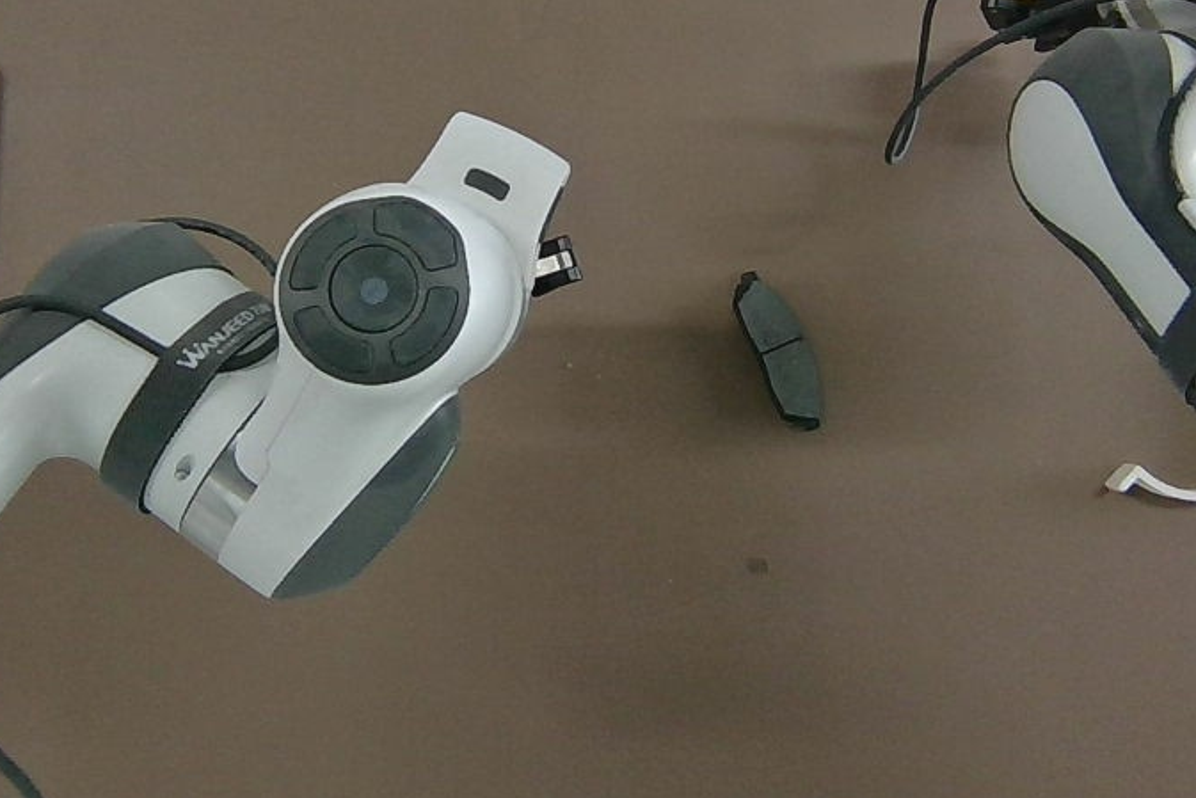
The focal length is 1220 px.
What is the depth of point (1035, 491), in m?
0.855
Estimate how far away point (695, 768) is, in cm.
82.8
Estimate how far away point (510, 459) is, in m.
0.857
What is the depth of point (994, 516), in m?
0.855
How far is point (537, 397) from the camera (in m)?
0.863
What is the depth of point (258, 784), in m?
0.824
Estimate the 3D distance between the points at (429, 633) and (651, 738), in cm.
16.8
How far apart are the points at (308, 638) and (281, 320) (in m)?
0.476
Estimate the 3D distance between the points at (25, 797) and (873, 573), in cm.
59.7
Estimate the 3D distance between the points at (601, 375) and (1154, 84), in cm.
43.6
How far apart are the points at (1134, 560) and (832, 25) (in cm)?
43.4
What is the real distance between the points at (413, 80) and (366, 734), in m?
0.458
